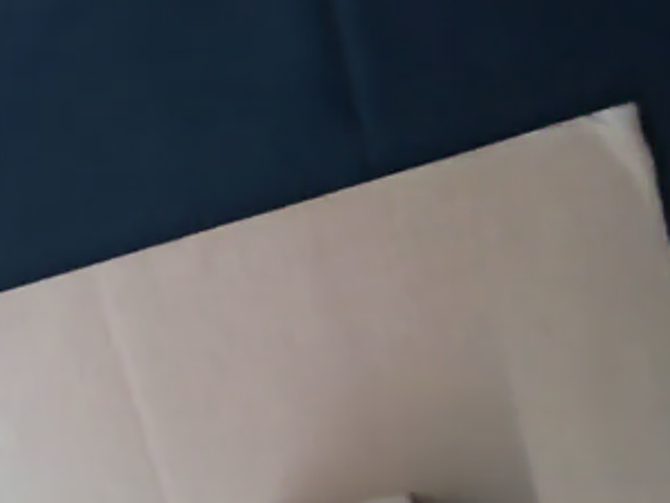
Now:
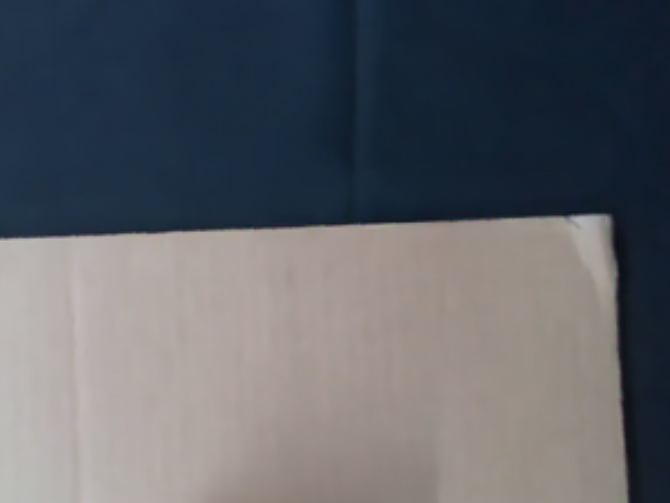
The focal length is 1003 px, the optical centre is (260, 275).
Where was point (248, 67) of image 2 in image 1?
[224, 43]
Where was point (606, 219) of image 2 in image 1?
[631, 107]
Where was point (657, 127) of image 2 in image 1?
[664, 0]
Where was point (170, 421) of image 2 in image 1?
[238, 421]
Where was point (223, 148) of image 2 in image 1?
[220, 134]
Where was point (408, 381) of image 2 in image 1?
[465, 324]
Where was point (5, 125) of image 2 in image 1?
out of view
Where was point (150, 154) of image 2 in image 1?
[147, 159]
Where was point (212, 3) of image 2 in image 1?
out of view
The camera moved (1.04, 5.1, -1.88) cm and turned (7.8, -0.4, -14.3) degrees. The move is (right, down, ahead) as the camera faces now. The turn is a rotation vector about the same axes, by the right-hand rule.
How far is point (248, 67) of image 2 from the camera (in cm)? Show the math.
Same point in image 1: (224, 43)
Lens distortion: small
With the camera's turn undone = (224, 43) rotated by (-7.8, 0.4, 14.3) degrees = (272, 181)
Parallax in y = 181 − 67 = 114 px
Pixels from centre = 181 − 275 = -94 px
Depth = (focal length × move down − pixels from centre × move ahead) / parallax = (1003 × 5.1 − (-94) × (-1.88)) / 114 = (5115.3 − 176.72) / 114 = 4938.58 / 114 = 43.3 cm
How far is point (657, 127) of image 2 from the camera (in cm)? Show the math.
Same point in image 1: (664, 0)
Lens distortion: small
With the camera's turn undone = (664, 0) rotated by (-7.8, 0.4, 14.3) degrees = (701, 246)
Parallax in y = 246 − 127 = 119 px
Pixels from centre = 246 − 275 = -29 px
Depth = (focal length × move down − pixels from centre × move ahead) / parallax = (1003 × 5.1 − (-29) × (-1.88)) / 119 = (5115.3 − 54.52) / 119 = 5060.78 / 119 = 42.5 cm
